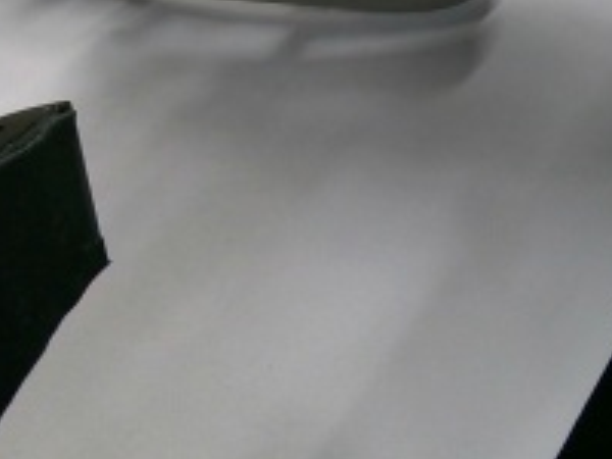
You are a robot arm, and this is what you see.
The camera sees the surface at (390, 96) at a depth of 23.0 cm.
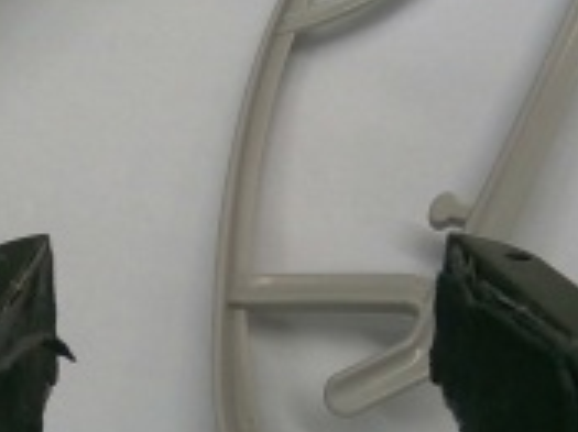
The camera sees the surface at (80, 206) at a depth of 23.1 cm.
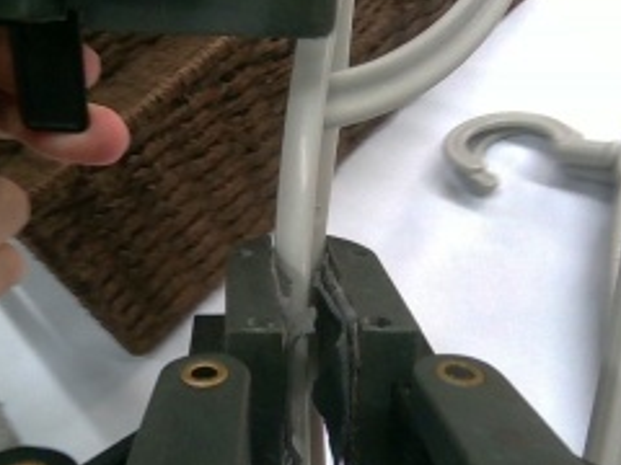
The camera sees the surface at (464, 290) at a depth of 28.0 cm.
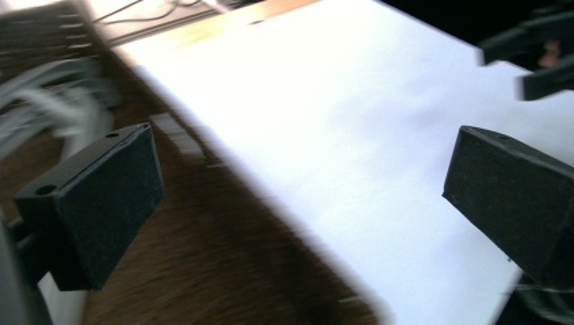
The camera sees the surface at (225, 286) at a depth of 23.8 cm.
